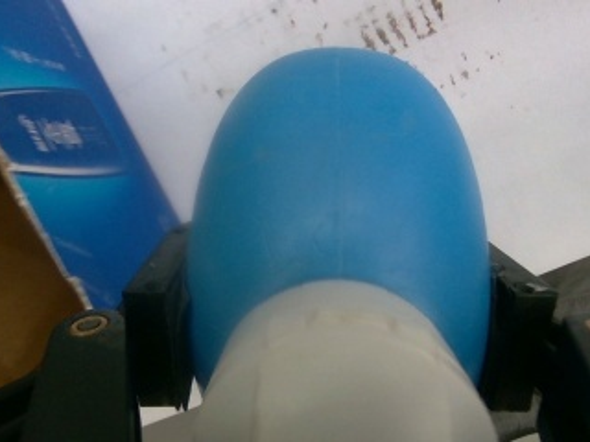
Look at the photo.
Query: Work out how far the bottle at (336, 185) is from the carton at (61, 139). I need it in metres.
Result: It's about 0.224 metres.
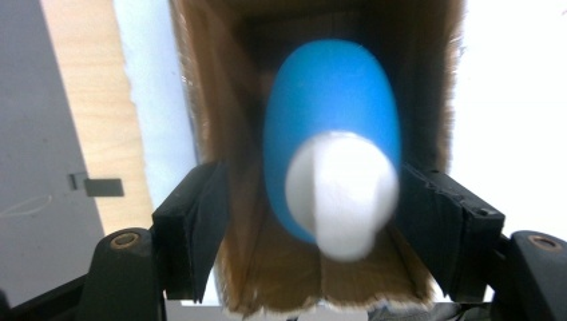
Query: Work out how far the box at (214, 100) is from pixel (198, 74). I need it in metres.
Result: It's about 0.017 metres.
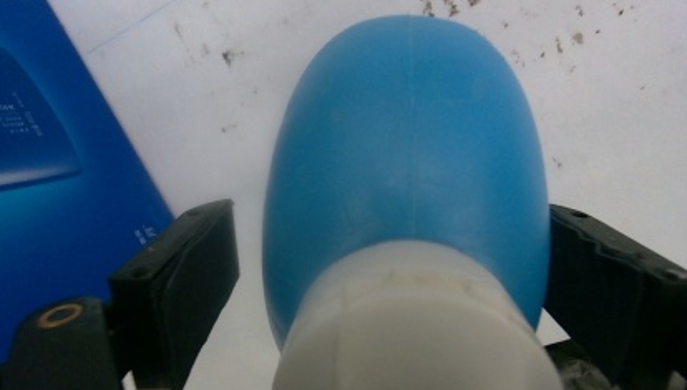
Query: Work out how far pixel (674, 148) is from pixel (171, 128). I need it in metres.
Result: It's about 0.299 metres.
